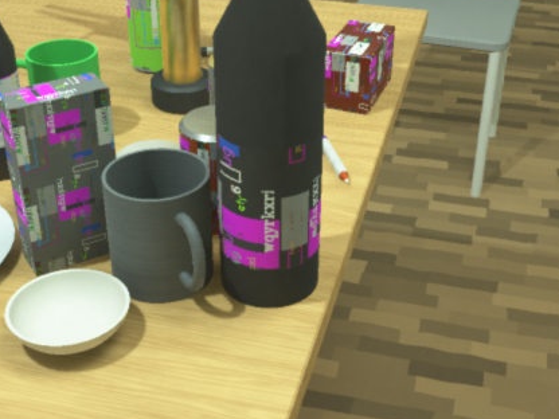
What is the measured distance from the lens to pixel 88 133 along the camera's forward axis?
2.481ft

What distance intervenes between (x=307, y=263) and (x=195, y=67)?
404mm

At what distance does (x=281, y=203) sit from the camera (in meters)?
0.71

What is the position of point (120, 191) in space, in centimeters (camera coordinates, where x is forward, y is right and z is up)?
(78.4, -14.2, 1.6)

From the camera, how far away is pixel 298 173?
698mm

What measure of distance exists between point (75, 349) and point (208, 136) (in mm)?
225

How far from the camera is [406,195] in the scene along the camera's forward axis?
245.5 cm

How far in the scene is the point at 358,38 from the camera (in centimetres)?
109.3

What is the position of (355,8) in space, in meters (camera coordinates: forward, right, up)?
(1.410, 0.123, 0.325)

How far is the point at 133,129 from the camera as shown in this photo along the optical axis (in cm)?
104.4

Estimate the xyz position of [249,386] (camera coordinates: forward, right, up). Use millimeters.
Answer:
(682, -23, -135)

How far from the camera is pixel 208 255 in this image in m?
0.78

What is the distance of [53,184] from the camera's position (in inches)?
29.98

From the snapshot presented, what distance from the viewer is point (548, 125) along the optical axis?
9.275 feet
